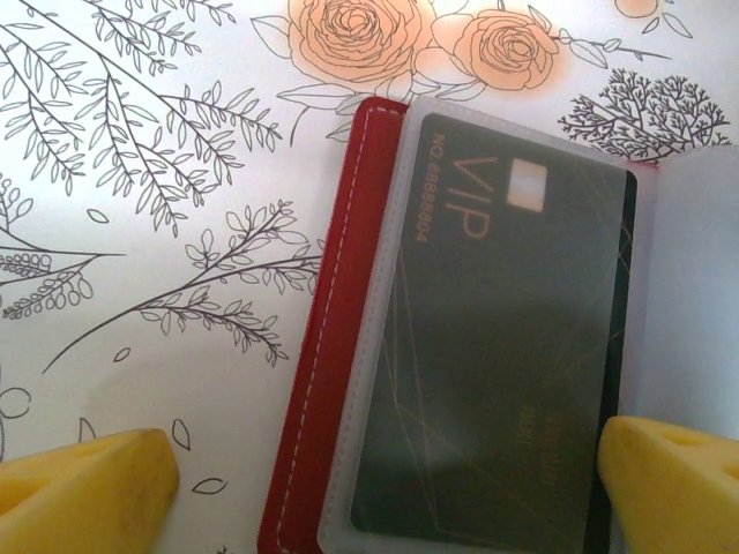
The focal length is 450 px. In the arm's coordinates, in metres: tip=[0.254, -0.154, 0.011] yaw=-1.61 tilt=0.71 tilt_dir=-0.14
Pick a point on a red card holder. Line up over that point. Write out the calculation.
Red card holder: at (291, 518)
Going straight down, the gripper lands at: (382, 442)
Error right in the picture ≈ -0.018 m
Error up in the picture ≈ -0.015 m
Picture right, in the arm's axes = (cos(yaw), sin(yaw)) = (cos(-1.61), sin(-1.61)) = (-0.039, -0.999)
Picture up, in the arm's axes = (-sin(yaw), cos(yaw)) = (0.999, -0.039)
Move = error right * picture right + error up * picture up = -0.018 * (-0.039, -0.999) + (-0.015) * (0.999, -0.039) = (-0.014, 0.019) m
Goal = tip + move = (0.254, -0.154) + (-0.014, 0.019) = (0.240, -0.135) m
Distance to move = sqrt((-0.014)^2 + 0.019^2) = 0.024 m
Lined up before moving (within 0.02 m)? 0.024 >= 0.02, so no
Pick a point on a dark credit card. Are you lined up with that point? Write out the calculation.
Dark credit card: at (497, 383)
Going straight down, the gripper lands at: (382, 442)
Error right in the picture ≈ 0.023 m
Error up in the picture ≈ 0.011 m
Picture right, in the arm's axes = (cos(yaw), sin(yaw)) = (cos(-1.61), sin(-1.61)) = (-0.039, -0.999)
Picture up, in the arm's axes = (-sin(yaw), cos(yaw)) = (0.999, -0.039)
Move = error right * picture right + error up * picture up = 0.023 * (-0.039, -0.999) + 0.011 * (0.999, -0.039) = (0.010, -0.023) m
Goal = tip + move = (0.254, -0.154) + (0.010, -0.023) = (0.264, -0.177) m
Distance to move = sqrt(0.010^2 + (-0.023)^2) = 0.025 m
Lined up (within 0.02 m)? 0.025 >= 0.02, so no
